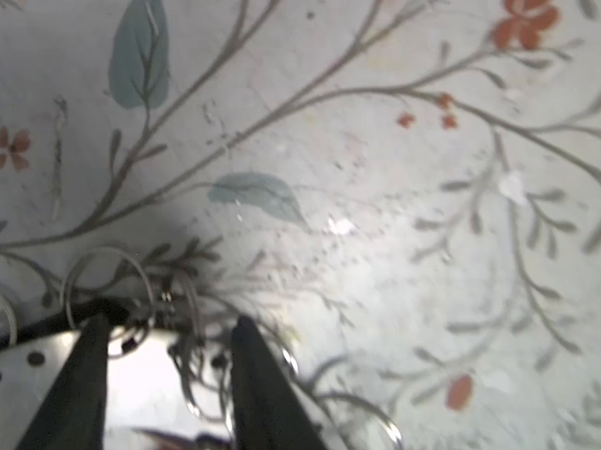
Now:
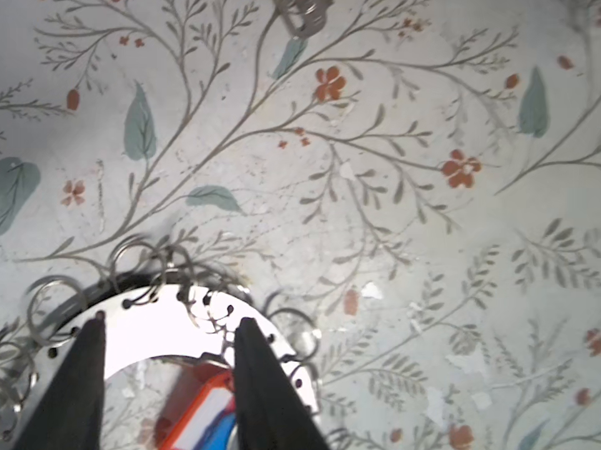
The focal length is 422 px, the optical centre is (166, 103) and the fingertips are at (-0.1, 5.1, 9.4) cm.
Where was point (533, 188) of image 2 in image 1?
out of view
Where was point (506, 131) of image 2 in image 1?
out of view
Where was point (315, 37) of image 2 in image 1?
out of view
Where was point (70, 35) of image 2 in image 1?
out of view
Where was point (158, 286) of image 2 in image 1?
[141, 330]
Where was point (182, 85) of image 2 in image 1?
out of view
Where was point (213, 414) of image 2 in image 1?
out of view
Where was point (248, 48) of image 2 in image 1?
out of view
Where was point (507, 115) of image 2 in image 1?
out of view
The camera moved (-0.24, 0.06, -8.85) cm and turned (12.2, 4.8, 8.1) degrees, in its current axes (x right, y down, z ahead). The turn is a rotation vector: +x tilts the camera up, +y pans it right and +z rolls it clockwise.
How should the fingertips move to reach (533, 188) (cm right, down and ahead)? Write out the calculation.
In image 1: out of view, so can't triangulate
Depth by eye: about 20.6 cm
Right of the camera: about 18.0 cm
Down from the camera: about 3.9 cm
Offset = (right, down, depth) - fingertips = (18.0, 3.9, 20.6) - (-0.1, 5.1, 9.4) = (18.1, -1.2, 11.2) cm
Would closing now pinch that exact spot? no
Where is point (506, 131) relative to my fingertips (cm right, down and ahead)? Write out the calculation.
In image 1: out of view, so can't triangulate
Depth by eye: about 20.6 cm
Right of the camera = (x - centre x) * depth / focal length = (506 - 166) * 20.6 / 422 = 16.6 cm
Down from the camera = (y - centre y) * depth / focal length = (131 - 103) * 20.6 / 422 = 1.4 cm
Offset = (right, down, depth) - fingertips = (16.6, 1.4, 20.6) - (-0.1, 5.1, 9.4) = (16.7, -3.7, 11.2) cm
Would closing now pinch that exact spot? no
